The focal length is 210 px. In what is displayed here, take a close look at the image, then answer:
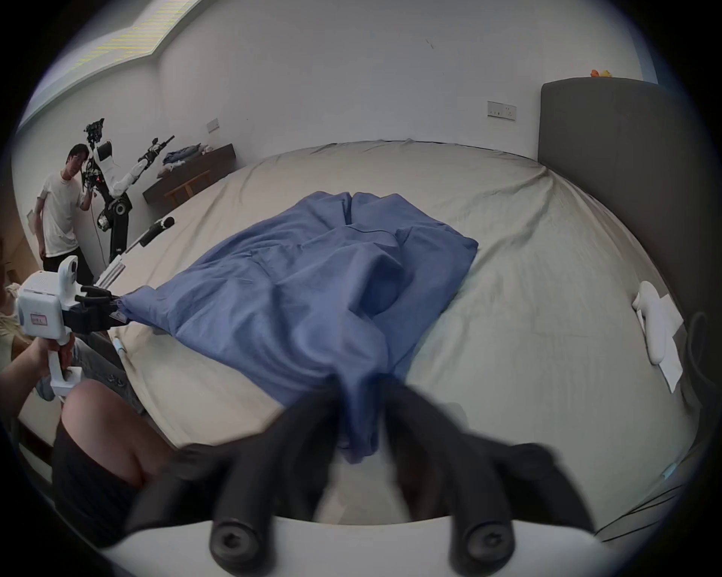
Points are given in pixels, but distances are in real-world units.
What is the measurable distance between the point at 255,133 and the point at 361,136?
877 mm

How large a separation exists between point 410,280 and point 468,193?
0.327 meters

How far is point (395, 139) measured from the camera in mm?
1092

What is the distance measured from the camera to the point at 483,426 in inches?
4.64

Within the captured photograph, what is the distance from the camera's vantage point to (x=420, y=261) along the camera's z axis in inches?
8.78

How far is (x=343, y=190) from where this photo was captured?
47.0 centimetres

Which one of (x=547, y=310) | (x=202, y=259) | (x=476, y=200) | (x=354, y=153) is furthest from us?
(x=354, y=153)

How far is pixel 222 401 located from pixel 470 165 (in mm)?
843

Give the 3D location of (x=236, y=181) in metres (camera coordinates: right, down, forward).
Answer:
(-0.638, -0.554, 0.888)

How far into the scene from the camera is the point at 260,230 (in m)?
0.324

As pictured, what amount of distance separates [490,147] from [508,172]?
2.155ft

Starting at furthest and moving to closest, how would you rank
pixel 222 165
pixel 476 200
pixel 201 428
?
1. pixel 222 165
2. pixel 476 200
3. pixel 201 428

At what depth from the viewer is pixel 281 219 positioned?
336mm

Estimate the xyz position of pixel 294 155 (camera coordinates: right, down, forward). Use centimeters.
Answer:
(-41.4, -83.5, 112.6)

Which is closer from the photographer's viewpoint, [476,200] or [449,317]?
[449,317]

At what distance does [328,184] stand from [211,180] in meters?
1.525

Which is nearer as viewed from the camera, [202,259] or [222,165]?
[202,259]

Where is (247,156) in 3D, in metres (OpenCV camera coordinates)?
(-0.950, -1.120, 1.417)

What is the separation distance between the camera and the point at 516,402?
123 millimetres

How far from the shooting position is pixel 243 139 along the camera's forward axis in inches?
51.36

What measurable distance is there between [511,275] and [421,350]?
0.499 feet

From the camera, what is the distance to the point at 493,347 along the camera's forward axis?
16.1 cm

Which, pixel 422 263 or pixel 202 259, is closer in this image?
pixel 422 263
